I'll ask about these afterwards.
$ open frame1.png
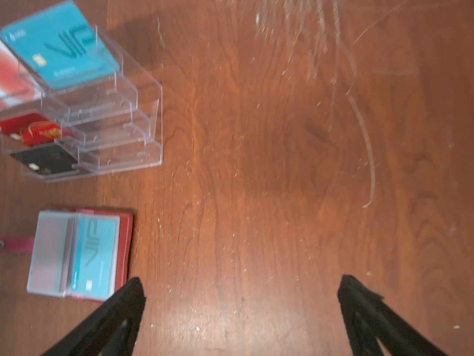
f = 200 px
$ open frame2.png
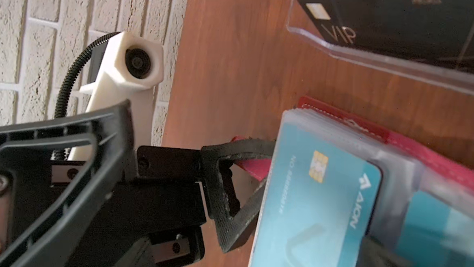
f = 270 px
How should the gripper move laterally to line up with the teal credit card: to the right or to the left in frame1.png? left
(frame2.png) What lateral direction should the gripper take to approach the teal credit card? right
